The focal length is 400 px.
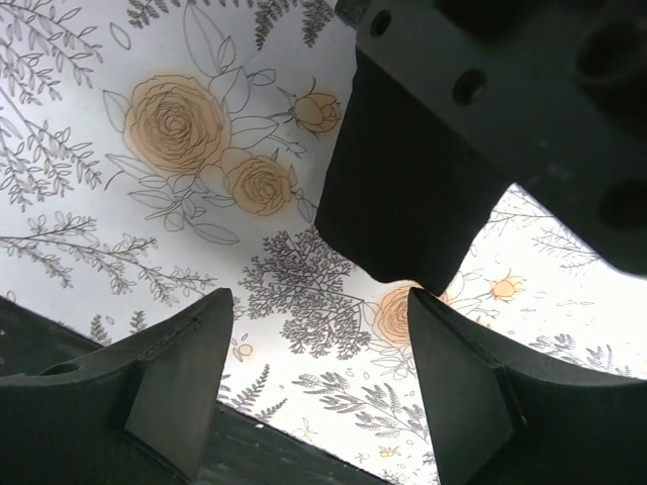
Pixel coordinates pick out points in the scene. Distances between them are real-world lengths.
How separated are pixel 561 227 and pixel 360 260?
12.8 centimetres

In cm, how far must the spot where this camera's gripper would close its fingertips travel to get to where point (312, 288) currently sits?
5.1

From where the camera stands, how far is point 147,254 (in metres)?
0.18

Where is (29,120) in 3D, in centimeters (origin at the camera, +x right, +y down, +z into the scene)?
(-11.3, -4.9, 15.1)

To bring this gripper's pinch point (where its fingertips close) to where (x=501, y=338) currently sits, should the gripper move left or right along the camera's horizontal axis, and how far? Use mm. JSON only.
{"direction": "right", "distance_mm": 44}

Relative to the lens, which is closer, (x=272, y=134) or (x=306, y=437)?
(x=272, y=134)

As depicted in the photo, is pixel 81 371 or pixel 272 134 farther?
pixel 272 134

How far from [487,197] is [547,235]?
96mm

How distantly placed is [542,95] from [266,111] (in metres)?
0.14

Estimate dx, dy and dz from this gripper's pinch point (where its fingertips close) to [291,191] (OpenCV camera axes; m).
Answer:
(-0.013, -0.044, 0.028)

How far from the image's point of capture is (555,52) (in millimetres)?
33

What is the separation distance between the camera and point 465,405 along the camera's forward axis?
0.09m

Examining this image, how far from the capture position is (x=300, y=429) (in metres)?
0.24

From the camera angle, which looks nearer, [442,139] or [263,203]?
[442,139]

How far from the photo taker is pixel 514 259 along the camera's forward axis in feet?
0.68

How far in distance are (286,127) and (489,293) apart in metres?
0.14

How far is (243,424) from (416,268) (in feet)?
0.54

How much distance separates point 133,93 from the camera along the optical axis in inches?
5.97

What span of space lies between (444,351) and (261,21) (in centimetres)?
13.1

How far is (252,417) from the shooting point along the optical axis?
23.3 centimetres

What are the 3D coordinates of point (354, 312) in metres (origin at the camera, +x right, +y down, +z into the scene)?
(0.016, 0.035, 0.210)

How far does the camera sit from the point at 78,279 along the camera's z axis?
0.18 meters

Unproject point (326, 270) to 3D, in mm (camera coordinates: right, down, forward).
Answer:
(1, 12, 196)

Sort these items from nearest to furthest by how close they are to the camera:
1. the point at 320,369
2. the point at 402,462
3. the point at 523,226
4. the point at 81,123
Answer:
the point at 81,123 → the point at 523,226 → the point at 320,369 → the point at 402,462

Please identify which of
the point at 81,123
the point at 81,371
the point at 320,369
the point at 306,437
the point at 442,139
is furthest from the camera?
the point at 306,437

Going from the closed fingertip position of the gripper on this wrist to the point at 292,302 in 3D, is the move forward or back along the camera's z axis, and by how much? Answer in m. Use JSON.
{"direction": "forward", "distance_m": 0.053}

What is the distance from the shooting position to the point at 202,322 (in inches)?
4.45
